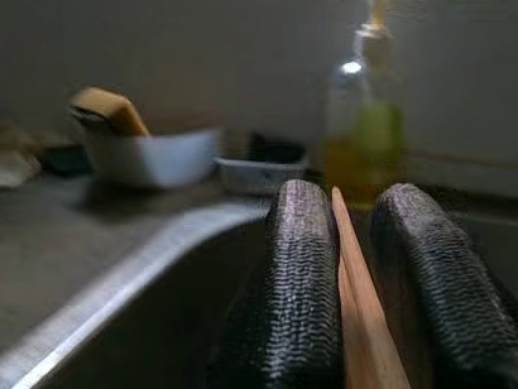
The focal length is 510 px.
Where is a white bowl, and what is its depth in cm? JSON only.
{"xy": [163, 161], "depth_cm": 45.9}
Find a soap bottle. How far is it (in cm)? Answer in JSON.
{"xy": [363, 145], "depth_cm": 45.0}
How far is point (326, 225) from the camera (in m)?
0.081
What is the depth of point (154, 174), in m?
0.464
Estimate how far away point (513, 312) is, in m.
0.063
